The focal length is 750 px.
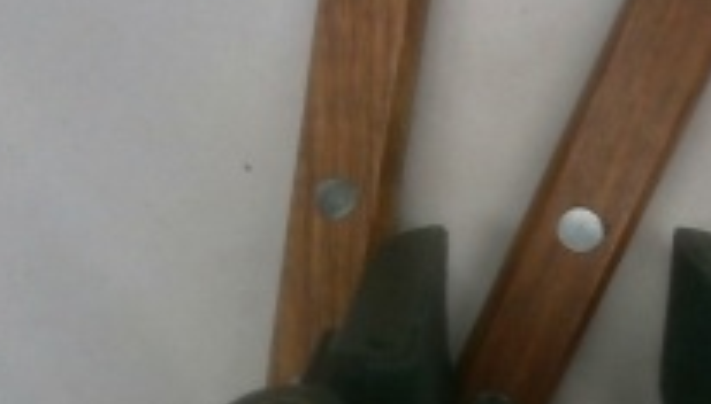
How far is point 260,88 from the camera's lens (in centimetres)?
12.4

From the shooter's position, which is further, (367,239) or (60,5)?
(60,5)

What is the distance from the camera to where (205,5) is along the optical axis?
12.7 centimetres

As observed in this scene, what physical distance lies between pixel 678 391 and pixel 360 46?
6.4cm

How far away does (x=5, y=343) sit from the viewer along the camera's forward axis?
0.428 ft

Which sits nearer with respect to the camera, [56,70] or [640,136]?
[640,136]

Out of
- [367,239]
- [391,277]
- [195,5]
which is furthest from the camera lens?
[195,5]

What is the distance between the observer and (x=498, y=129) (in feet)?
0.371

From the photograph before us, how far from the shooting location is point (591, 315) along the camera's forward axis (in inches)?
3.87

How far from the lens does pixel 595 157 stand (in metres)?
0.098

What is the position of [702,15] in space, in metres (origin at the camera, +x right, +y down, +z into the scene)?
(0.047, -0.026, 0.097)

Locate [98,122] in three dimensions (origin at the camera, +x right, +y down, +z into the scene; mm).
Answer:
(-40, -13, 130)

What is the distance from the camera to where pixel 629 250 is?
0.348 ft

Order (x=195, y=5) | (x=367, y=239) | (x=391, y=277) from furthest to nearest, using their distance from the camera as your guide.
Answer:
(x=195, y=5) → (x=367, y=239) → (x=391, y=277)

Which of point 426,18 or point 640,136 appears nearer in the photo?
point 640,136

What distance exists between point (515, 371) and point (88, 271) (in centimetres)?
7.1

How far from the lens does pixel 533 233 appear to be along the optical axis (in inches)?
3.94

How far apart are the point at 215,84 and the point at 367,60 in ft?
0.098

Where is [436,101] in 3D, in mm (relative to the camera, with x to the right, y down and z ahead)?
(13, -15, 116)

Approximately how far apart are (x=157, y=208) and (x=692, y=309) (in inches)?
3.29

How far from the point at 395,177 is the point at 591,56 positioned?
3.5 centimetres

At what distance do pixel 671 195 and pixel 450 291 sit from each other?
0.036 meters

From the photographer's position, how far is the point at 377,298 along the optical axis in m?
0.078
